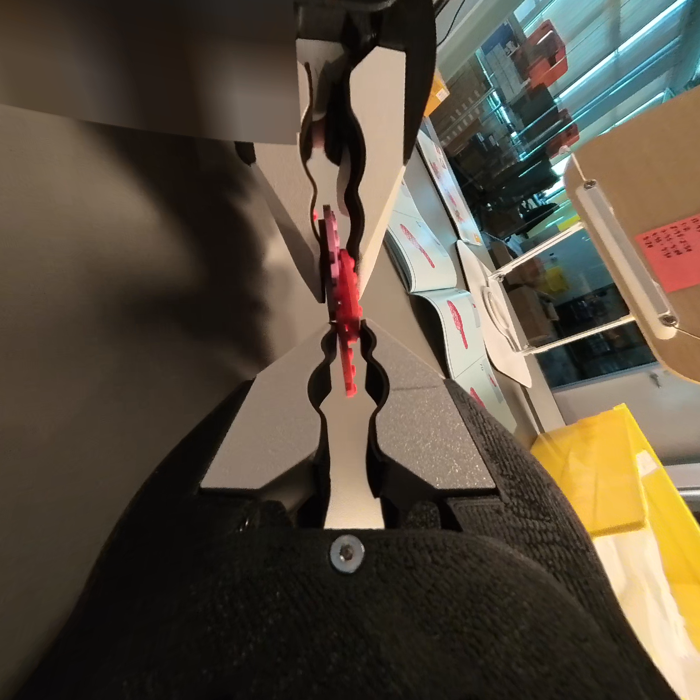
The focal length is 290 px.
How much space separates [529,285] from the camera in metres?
2.89

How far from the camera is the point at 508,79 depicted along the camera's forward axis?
9.541 ft

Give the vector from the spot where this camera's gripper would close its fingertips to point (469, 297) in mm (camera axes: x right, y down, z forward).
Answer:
(144, -49, 200)

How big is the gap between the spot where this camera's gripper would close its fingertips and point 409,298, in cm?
14.6

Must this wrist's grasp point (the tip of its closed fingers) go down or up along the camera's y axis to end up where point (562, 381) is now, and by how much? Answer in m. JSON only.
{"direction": "down", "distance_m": 0.407}

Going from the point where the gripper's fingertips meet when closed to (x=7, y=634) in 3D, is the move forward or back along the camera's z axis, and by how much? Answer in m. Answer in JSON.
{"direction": "back", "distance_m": 0.083}

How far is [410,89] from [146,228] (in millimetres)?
127

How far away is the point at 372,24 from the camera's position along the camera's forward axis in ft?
0.39

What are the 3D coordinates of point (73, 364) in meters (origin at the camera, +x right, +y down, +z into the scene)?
(-0.090, 0.005, 0.096)

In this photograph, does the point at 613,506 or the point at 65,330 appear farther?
the point at 613,506

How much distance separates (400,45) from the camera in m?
0.12

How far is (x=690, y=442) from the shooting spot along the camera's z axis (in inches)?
110.62

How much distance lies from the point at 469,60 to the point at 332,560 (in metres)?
4.28

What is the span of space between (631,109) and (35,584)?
747.9 cm

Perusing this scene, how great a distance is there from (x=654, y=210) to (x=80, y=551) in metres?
0.56

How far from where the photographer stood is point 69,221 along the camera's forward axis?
0.11m

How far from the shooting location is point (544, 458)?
12.24 inches

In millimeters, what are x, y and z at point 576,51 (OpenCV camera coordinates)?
(2791, -3674, 3612)

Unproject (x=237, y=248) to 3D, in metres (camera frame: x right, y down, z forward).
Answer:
(-0.061, -0.055, 0.160)

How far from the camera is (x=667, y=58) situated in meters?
4.00

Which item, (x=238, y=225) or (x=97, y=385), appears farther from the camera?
(x=238, y=225)

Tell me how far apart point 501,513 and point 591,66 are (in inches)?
247.32

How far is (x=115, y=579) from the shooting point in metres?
0.05

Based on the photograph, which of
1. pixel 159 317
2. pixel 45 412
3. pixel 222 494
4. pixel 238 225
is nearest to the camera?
pixel 222 494

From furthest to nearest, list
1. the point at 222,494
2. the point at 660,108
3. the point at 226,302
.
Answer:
1. the point at 660,108
2. the point at 226,302
3. the point at 222,494

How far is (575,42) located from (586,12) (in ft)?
1.01

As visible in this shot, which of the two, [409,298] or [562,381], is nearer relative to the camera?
[409,298]
